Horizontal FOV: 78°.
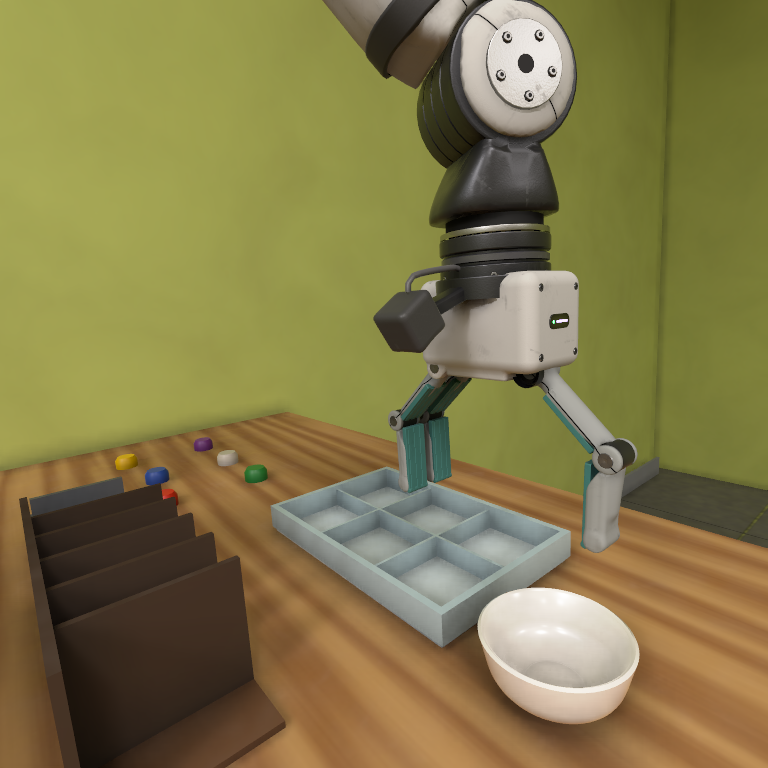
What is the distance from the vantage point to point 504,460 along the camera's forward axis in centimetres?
190.4

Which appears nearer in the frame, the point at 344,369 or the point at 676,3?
the point at 344,369

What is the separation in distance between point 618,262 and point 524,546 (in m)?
2.261

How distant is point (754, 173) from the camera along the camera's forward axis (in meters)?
2.305

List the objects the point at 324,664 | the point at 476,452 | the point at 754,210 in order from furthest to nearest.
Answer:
the point at 754,210 → the point at 476,452 → the point at 324,664

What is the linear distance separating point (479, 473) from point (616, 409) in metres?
2.068

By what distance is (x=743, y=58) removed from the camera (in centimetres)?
227.3

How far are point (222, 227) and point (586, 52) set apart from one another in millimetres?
1853

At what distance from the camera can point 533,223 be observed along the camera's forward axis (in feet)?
0.835

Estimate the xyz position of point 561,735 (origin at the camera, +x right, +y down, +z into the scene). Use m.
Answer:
(0.109, 0.216, 0.290)

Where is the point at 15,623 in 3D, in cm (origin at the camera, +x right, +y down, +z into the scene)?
(-33.6, 21.8, 43.1)

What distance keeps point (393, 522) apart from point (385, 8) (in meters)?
0.464

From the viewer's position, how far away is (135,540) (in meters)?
0.377

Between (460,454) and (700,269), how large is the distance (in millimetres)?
1852

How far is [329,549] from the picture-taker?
1.576 feet

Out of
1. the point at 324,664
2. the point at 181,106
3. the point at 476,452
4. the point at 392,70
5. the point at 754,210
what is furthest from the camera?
the point at 754,210

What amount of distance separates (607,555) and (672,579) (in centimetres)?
6.0

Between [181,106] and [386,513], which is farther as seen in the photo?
[181,106]

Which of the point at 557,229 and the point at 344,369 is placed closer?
the point at 344,369

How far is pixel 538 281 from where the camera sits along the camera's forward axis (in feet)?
0.783

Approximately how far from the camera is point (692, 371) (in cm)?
264.0

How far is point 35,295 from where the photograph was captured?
89.9 cm

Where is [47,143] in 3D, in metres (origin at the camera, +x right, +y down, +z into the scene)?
(-0.633, -0.452, 0.890)
